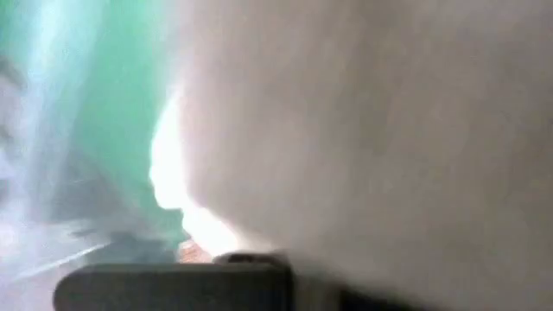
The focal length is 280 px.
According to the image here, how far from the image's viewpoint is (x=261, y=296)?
37 mm

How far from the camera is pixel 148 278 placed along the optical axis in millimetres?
37

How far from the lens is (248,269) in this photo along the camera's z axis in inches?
1.45

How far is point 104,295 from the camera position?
0.121ft

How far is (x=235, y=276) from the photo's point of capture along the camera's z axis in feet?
0.119

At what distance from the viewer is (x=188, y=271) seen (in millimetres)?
36

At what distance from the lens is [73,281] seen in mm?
37

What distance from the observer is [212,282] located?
0.119ft
